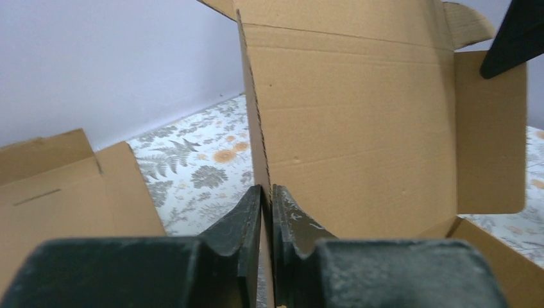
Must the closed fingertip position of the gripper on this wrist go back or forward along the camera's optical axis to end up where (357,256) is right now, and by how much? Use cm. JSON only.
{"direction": "back", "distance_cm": 11.7}

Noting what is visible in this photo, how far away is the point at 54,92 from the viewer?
0.462 m

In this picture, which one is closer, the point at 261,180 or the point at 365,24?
the point at 261,180

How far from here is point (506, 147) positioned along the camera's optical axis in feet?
0.877

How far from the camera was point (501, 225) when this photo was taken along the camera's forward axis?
0.365 meters

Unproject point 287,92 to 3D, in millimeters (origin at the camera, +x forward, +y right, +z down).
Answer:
(181, 9, -43)

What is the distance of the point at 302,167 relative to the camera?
18.8cm

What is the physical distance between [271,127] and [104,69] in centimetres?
46.8

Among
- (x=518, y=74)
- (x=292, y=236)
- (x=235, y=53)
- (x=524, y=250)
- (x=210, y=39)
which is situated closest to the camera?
(x=292, y=236)

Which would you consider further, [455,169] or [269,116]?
[455,169]

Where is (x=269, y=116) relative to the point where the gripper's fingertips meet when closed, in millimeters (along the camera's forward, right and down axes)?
(24, 0, -44)

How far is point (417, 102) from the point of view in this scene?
0.255m

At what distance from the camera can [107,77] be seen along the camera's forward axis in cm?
50.8

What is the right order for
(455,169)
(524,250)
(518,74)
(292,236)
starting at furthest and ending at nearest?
(524,250), (455,169), (518,74), (292,236)

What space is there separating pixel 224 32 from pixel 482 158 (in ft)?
1.843

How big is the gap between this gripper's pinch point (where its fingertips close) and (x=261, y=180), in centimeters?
0.8

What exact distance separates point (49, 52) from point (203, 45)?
280 millimetres

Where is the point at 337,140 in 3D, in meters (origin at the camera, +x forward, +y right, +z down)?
(0.205, 0.048, -0.012)

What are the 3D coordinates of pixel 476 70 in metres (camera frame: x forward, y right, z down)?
(0.274, 0.204, -0.086)

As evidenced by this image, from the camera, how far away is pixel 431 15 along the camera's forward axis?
0.275m

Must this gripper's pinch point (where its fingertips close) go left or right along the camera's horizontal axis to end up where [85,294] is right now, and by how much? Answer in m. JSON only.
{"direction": "left", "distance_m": 0.018}

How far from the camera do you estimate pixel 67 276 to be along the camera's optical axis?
0.031 m

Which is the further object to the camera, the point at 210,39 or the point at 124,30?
the point at 210,39

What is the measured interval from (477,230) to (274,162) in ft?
0.857

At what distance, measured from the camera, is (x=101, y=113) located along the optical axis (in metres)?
0.527

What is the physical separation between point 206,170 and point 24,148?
0.948ft
